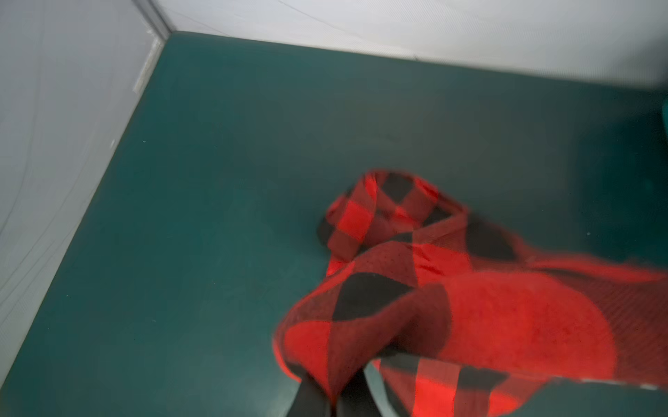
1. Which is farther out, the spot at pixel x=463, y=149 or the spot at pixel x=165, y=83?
It's the spot at pixel x=165, y=83.
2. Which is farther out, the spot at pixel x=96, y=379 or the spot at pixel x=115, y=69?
It's the spot at pixel x=115, y=69.
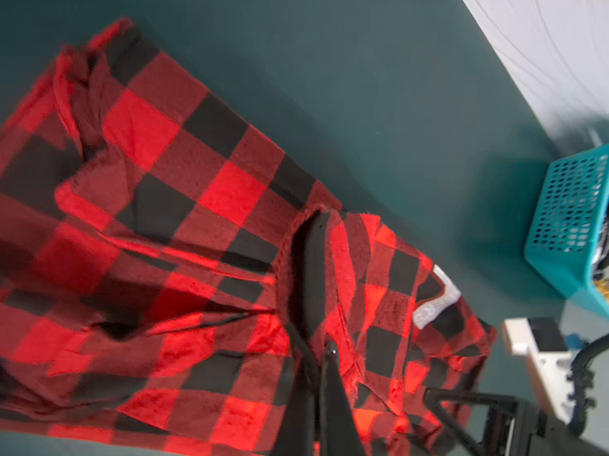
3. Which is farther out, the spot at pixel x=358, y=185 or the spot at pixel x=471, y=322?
It's the spot at pixel x=471, y=322.
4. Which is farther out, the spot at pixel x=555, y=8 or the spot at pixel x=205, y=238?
It's the spot at pixel x=555, y=8.
